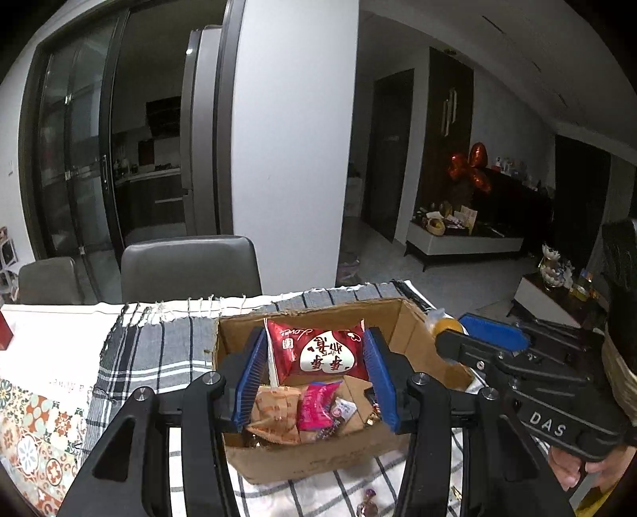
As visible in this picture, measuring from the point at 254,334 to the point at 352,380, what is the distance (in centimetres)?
28.1

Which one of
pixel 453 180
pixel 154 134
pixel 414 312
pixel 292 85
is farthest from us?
pixel 154 134

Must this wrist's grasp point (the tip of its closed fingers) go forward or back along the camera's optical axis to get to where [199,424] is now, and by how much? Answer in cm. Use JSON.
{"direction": "back", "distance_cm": 7.6}

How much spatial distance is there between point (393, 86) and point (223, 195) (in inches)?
99.93

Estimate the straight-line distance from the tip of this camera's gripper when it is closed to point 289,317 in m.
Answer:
0.135

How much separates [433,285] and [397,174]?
1.334 meters

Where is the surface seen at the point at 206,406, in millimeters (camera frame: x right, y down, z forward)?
(-34, 42, 62)

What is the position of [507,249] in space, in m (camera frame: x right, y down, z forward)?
(2.511, -0.279, 2.471)

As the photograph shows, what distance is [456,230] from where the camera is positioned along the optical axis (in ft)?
6.893

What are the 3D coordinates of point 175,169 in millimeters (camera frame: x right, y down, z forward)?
(-1746, -1260, 2508)

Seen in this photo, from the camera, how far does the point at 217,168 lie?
1.037 m

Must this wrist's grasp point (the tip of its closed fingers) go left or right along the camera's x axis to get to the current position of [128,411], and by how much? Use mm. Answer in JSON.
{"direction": "left", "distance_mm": 60}

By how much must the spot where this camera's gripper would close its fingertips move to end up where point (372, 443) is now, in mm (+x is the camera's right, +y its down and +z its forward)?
(52, 122, 46)

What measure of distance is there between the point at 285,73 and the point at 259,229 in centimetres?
82.2

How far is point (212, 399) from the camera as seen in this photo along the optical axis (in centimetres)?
6.7

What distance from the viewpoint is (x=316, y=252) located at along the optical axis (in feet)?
4.631

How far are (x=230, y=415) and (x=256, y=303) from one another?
0.457m

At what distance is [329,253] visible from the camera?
144.3 cm

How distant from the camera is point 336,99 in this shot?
0.997m

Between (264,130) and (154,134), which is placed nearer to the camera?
(264,130)

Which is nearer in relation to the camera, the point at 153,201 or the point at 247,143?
the point at 247,143

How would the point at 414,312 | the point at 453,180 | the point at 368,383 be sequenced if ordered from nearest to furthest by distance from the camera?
the point at 414,312, the point at 368,383, the point at 453,180

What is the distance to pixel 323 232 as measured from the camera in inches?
53.55

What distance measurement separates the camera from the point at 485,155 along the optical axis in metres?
2.006

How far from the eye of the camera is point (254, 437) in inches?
9.66

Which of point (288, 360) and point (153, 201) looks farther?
point (153, 201)
